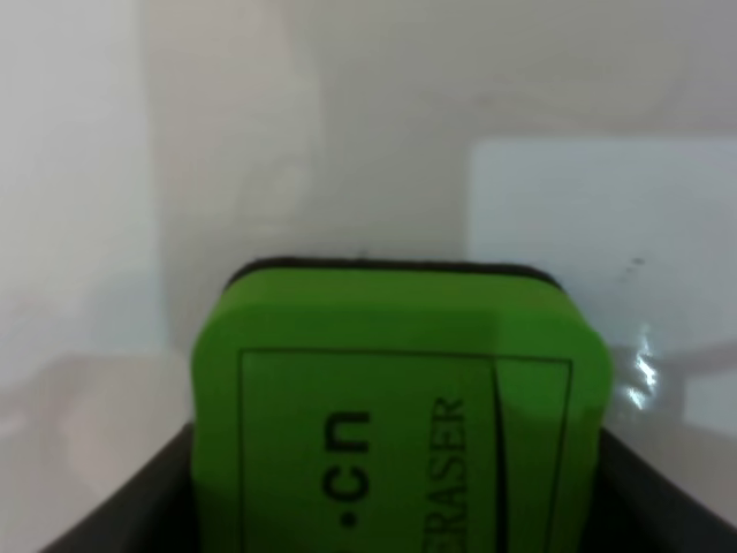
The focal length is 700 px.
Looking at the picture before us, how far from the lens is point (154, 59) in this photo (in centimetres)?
9.9

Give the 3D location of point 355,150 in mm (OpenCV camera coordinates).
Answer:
(-2, -19, 104)

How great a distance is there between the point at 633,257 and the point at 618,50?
0.104ft

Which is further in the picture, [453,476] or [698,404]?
[698,404]

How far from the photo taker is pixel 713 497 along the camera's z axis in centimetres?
12.9

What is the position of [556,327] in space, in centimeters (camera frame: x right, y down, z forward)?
(2.3, 0.6, 8.8)

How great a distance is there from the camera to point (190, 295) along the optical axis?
11.4 cm

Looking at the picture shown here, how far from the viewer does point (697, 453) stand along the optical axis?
0.125m

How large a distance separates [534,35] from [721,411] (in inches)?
2.83

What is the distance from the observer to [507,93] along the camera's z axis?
0.328ft

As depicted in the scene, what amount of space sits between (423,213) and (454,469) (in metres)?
0.038

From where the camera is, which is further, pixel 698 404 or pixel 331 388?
pixel 698 404

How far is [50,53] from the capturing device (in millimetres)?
99

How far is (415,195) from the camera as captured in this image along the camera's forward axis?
10.6 cm

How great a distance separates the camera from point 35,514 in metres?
0.134

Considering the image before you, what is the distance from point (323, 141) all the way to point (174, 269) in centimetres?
3.2
